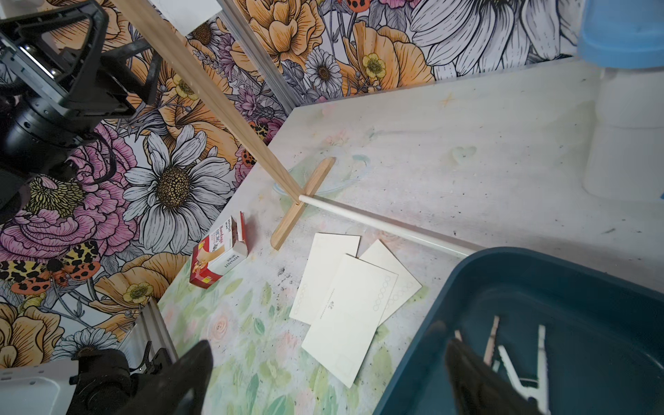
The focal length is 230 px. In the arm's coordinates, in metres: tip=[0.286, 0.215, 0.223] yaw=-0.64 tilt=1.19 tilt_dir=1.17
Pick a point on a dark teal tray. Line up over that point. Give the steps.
Dark teal tray: at (600, 314)
Going straight down, the gripper lands at: (435, 387)
Gap right in the picture ≈ 0.146 m
Gap up in the picture ≈ 0.043 m
Picture right, in the arm's axes = (cos(yaw), sin(yaw)) = (cos(-0.64), sin(-0.64)) = (0.802, -0.597)
Picture up, in the arm's axes = (-sin(yaw), cos(yaw)) = (0.597, 0.802)
Move = gap right * picture right + gap up * picture up = 0.146 * (0.802, -0.597) + 0.043 * (0.597, 0.802) = (0.143, -0.053) m
Goal = tip + move = (0.286, 0.215) + (0.143, -0.053) = (0.429, 0.162) m
Distance to move = sqrt(0.143^2 + (-0.053)^2) = 0.153 m
Lined up before the move (within 0.02 m)? 0.153 >= 0.02, so no
